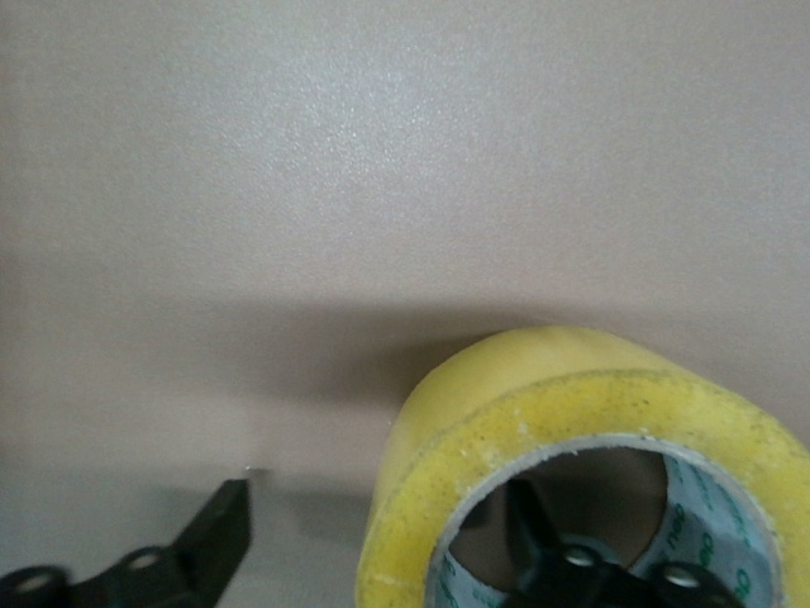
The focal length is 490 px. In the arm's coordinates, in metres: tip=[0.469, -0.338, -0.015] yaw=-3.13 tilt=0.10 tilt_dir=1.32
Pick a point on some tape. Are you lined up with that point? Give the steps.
Tape: pixel (529, 395)
Where the gripper would land: (378, 495)
Offset right in the picture ≈ 0.037 m
Offset up in the picture ≈ 0.057 m
Picture right, in the arm's axes = (cos(yaw), sin(yaw)) = (cos(-3.13), sin(-3.13)) = (-1.000, -0.012)
Picture up, in the arm's axes = (-sin(yaw), cos(yaw)) = (0.012, -1.000)
Move = offset right × picture right + offset up × picture up = 0.037 × (-1.000, -0.012) + 0.057 × (0.012, -1.000) = (-0.036, -0.057) m
New position = tip + move = (0.469, -0.338) + (-0.036, -0.057) = (0.433, -0.395) m
Distance to move = √((-0.036)² + (-0.057)²) = 0.067 m
Lined up (within 0.02 m)? 0.067 ≥ 0.02, so no
